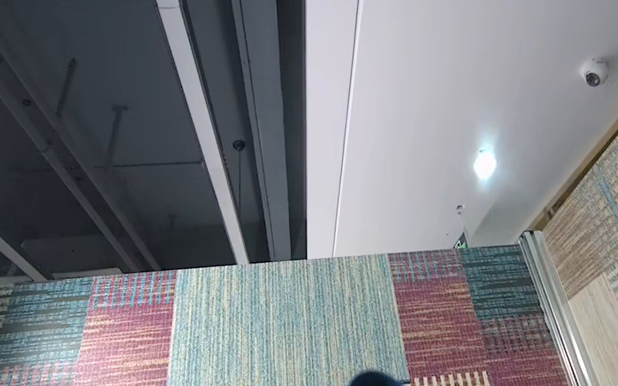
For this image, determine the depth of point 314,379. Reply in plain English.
I'd estimate 72.8 cm.

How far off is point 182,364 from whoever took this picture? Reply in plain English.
Looks like 74.4 cm.

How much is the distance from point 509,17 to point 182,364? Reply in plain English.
Estimated: 174.6 cm.

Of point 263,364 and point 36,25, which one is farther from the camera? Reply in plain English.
The more distant is point 36,25.

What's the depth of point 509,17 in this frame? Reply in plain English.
Depth: 177.4 cm.

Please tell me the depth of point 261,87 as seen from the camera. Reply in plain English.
Roughly 264.6 cm.

